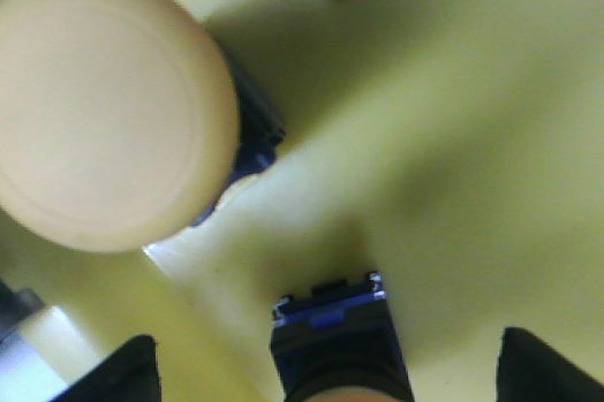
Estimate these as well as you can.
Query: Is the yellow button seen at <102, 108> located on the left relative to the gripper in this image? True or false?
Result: true
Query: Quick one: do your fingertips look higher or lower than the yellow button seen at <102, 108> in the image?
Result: lower
